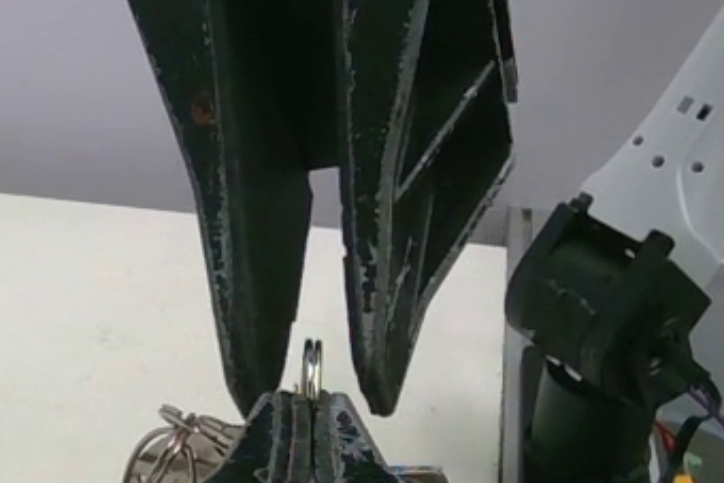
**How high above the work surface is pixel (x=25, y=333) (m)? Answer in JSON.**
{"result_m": 0.00}

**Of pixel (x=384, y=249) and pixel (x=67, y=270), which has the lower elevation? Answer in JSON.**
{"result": "pixel (x=67, y=270)"}

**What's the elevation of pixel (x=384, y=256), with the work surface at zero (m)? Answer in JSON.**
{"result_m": 0.27}

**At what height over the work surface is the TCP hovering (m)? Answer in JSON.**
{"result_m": 0.26}

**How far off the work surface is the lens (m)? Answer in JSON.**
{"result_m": 0.36}

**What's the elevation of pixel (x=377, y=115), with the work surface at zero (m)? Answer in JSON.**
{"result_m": 0.30}

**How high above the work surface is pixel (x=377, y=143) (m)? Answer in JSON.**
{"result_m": 0.29}

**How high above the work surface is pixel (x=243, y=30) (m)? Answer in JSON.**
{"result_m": 0.31}

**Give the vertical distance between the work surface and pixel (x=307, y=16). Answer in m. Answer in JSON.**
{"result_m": 0.31}

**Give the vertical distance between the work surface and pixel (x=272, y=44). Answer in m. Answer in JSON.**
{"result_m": 0.30}

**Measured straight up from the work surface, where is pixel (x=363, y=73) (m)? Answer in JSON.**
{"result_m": 0.31}

